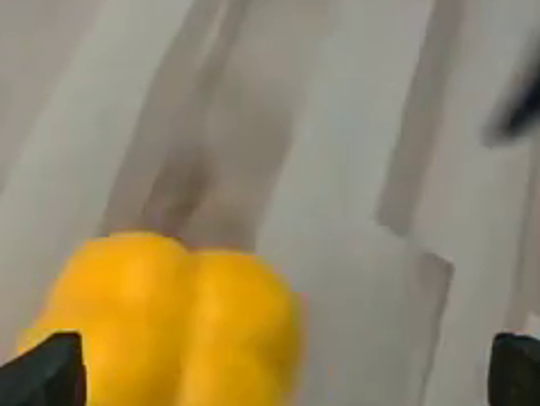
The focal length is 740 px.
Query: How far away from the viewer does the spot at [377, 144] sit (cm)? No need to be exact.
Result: 31
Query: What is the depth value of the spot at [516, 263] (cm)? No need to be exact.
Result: 33
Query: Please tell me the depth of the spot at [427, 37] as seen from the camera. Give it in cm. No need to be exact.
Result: 34
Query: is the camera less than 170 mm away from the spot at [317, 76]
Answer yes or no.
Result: No.
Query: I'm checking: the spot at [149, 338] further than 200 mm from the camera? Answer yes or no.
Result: No.
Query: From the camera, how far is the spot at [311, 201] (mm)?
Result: 285
